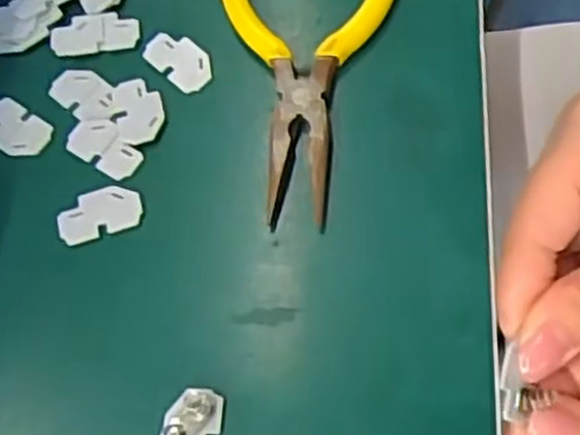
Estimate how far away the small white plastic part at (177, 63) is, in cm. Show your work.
Edges: (153, 38), (208, 84)
Actual size ≈ 2.5 cm
Apparent size = sqrt((208 - 153)^2 + (84 - 38)^2) = 72 px
Focal length ≈ 810 px
Depth = focal length * actual size / apparent size = 810 * 2.5 / 72 = 28.1 cm
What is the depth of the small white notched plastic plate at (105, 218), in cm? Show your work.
Edges: (57, 228), (141, 200)
Actual size ≈ 2.9 cm
Apparent size = sqrt((141 - 57)^2 + (228 - 200)^2) = 89 px
Depth = focal length * actual size / apparent size = 810 * 2.9 / 89 = 26.4 cm
